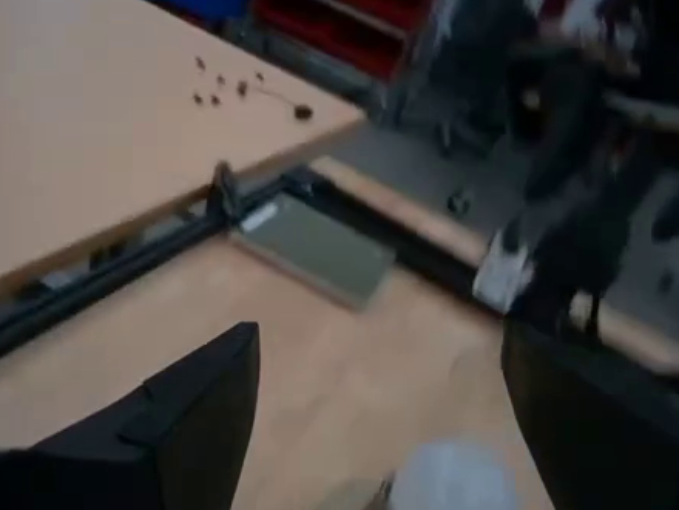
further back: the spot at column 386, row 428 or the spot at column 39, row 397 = The spot at column 386, row 428.
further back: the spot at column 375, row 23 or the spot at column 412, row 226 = The spot at column 375, row 23.
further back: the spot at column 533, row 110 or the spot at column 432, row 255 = The spot at column 432, row 255.
